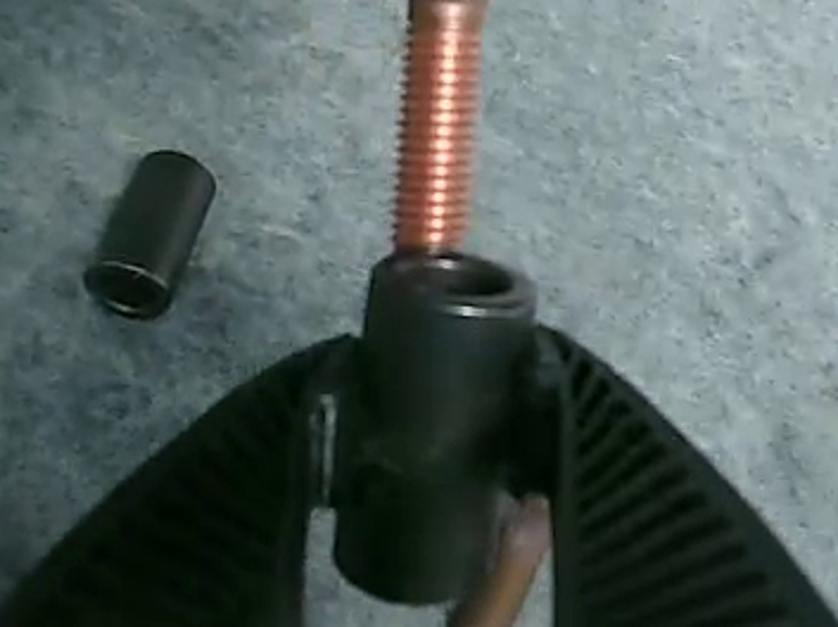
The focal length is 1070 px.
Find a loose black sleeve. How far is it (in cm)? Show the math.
Location: (148, 236)
Endpoints: (117, 314), (185, 155)
Apparent size = sqrt((185 - 117)^2 + (314 - 155)^2) = 173 px
Actual size: about 3.7 cm
Distance = focal length * actual size / apparent size = 1070 * 3.7 / 173 = 22.9 cm
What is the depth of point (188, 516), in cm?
9.2
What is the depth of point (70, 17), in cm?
26.1
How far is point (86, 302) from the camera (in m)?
0.213
